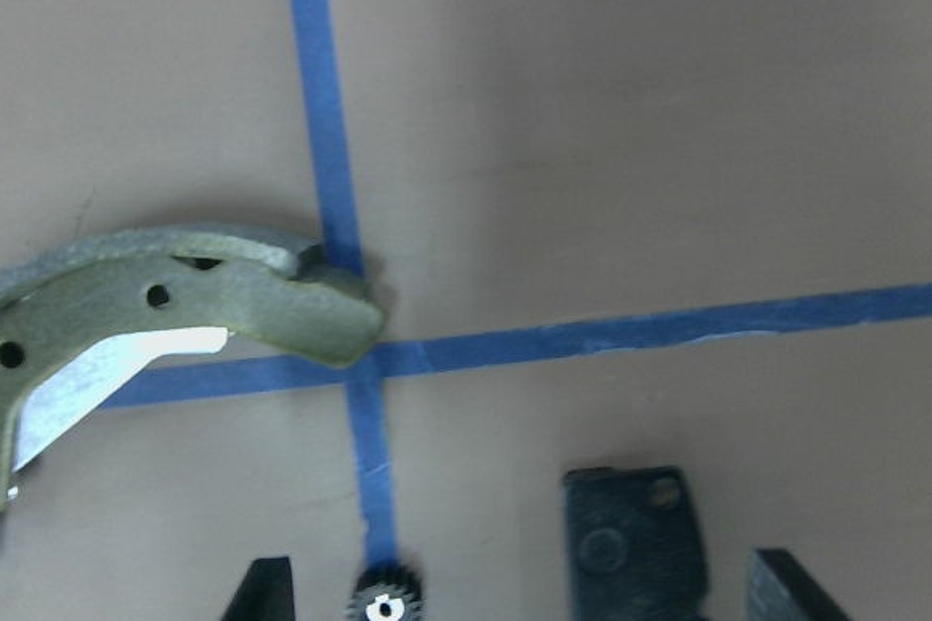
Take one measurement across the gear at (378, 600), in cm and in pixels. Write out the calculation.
Real size ≈ 2.1 cm
Edge pixels: (353, 590), (420, 619)
Size in the image = √((420 - 353)² + (619 - 590)²) = 73 px
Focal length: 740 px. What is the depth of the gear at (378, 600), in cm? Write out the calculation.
Distance = focal length · real size / size in the image = 740 · 2.1 / 73 = 21.3 cm
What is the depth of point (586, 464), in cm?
21.9
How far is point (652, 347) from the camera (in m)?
0.214
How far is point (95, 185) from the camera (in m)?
0.202
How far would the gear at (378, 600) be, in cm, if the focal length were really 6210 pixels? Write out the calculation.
Distance = focal length · real size / size in the image = 6210 · 2.1 / 73 = 178.6 cm
